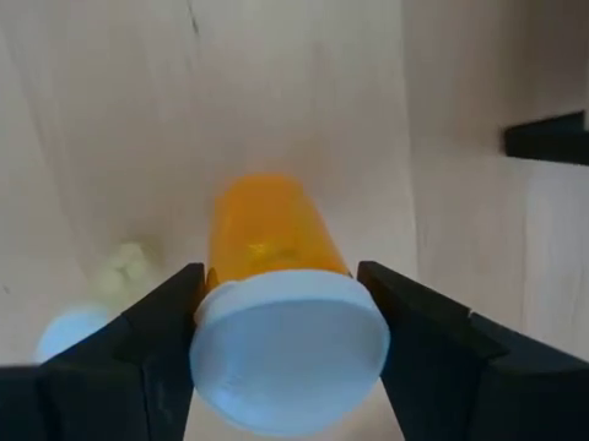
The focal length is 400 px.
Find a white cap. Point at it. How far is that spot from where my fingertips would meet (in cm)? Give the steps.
Where the fingertips would meet: pixel (281, 283), depth ≈ 10.9 cm
White cap: pixel (288, 350), depth ≈ 8.2 cm
Forward = object depth - fingertip depth = 8.2 - 10.9 = -2.7 cm
Right of the fingertips ≈ -0.1 cm
Down from the fingertips ≈ 0.9 cm
Distance = sqrt(forward^2 + right^2 + down^2) = sqrt((-2.7)^2 + (-0.1)^2 + 0.9^2) = 2.8 cm
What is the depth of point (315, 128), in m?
0.15
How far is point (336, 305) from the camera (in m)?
0.08
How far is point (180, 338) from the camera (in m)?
0.08
